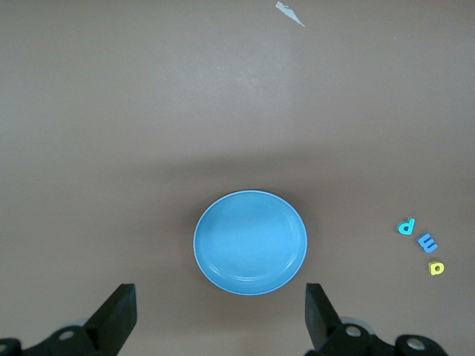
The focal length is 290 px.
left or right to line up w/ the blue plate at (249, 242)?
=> Right, I think.
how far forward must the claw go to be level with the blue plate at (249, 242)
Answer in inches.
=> 13.8 inches or so.
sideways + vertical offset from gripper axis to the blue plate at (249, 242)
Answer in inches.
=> Move the gripper 1.1 inches to the right and 3.1 inches down.
